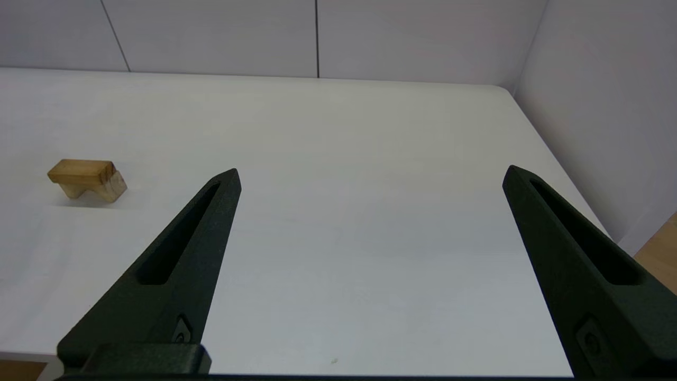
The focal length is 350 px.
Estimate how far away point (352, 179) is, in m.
0.446
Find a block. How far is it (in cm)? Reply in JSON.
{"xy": [78, 175], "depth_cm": 37.5}
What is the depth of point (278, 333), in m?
0.289
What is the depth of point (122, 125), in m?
0.543
